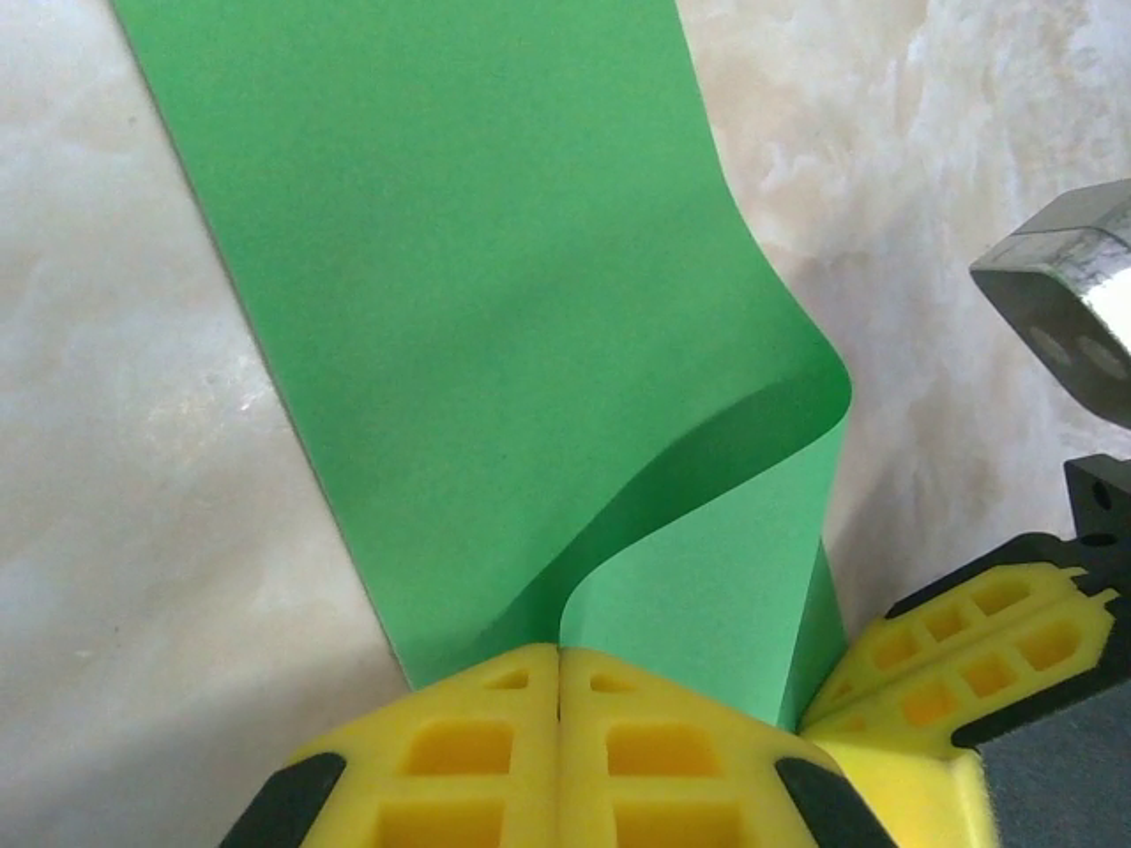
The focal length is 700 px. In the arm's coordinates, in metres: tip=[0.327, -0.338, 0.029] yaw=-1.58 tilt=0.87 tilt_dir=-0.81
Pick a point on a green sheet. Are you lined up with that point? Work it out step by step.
Green sheet: pixel (568, 405)
Where the gripper would land if lowered straight down: (508, 667)
Gap right in the image ~ 0.008 m
Gap up in the image ~ 0.040 m
Image right, in the arm's axes = (cos(yaw), sin(yaw)) = (cos(-1.58), sin(-1.58)) = (-0.009, -1.000)
Image up, in the arm's axes = (-sin(yaw), cos(yaw)) = (1.000, -0.009)
Move = gap right * image right + gap up * image up = 0.008 * (-0.009, -1.000) + 0.040 * (1.000, -0.009) = (0.040, -0.008) m
Target = tip + move = (0.327, -0.338) + (0.040, -0.008) = (0.367, -0.346) m
Distance to move = sqrt(0.040**2 + (-0.008)**2) = 0.041 m
Lined up (within 0.02 m)? 0.041 >= 0.02, so no
